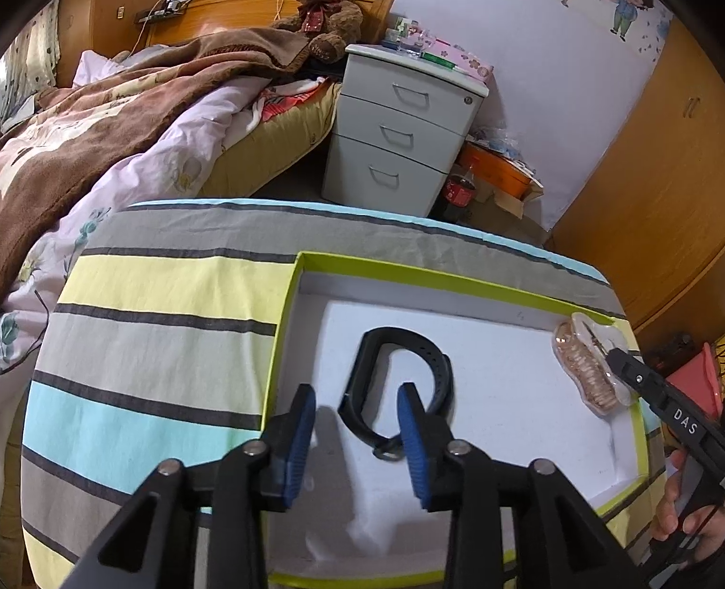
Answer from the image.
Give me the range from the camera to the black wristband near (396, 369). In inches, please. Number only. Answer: 6.1
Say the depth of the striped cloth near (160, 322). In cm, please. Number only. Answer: 13.8
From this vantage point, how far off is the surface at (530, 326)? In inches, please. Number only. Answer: 7.8
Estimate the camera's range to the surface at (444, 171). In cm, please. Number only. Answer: 81.4
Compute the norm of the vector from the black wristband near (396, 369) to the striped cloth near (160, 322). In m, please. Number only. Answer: 0.138
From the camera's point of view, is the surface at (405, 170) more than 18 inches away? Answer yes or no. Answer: yes
